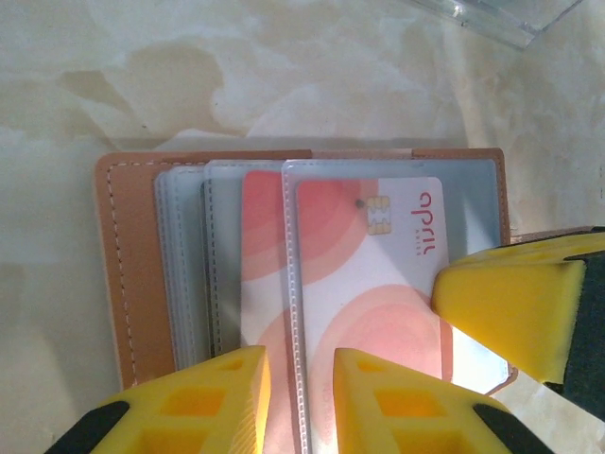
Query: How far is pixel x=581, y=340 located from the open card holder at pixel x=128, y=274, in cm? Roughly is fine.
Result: ~11 cm.
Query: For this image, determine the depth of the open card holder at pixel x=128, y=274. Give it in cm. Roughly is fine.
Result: ~9 cm.
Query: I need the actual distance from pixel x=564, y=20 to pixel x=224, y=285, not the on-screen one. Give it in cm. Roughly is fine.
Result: ~26 cm.
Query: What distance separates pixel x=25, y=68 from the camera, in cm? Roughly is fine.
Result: ~8 cm.
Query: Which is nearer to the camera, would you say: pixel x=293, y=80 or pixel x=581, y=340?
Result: Pixel x=581, y=340.
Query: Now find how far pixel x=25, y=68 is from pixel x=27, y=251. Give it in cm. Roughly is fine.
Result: ~4 cm.
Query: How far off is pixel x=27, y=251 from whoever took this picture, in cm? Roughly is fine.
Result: ~8 cm.
